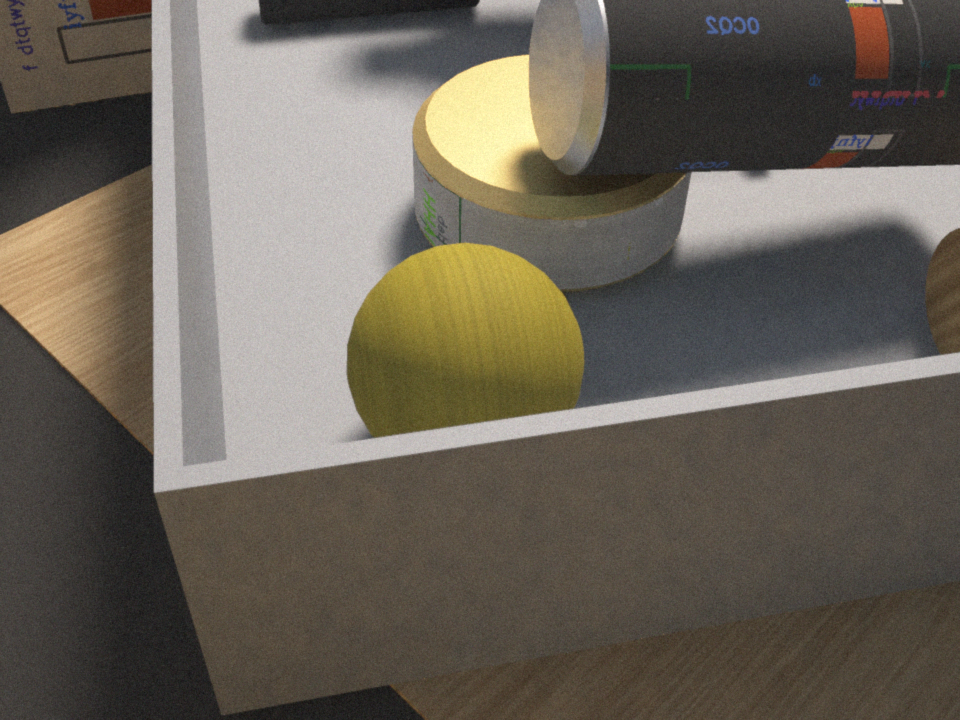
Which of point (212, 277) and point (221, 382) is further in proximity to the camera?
point (212, 277)

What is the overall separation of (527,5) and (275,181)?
0.15m

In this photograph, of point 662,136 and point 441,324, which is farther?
point 662,136

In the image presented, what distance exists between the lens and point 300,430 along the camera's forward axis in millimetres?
288

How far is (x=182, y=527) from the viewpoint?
7.45 inches

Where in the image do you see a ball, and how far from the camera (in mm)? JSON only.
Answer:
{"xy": [462, 343], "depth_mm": 239}

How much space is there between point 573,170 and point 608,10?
4.2 cm

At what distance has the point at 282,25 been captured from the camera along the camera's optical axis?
44.0cm

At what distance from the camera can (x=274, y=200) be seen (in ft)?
1.18

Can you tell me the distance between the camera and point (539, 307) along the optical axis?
247mm

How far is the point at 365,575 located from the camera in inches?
8.27

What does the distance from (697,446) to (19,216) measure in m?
0.25

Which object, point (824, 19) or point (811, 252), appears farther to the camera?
point (811, 252)

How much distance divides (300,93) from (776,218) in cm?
17.6

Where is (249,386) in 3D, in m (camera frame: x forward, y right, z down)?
(0.299, -0.062, 0.007)

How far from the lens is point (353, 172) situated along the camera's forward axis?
37.0 cm

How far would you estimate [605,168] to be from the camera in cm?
28.8

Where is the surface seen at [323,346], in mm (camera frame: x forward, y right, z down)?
(310, -44, -4)
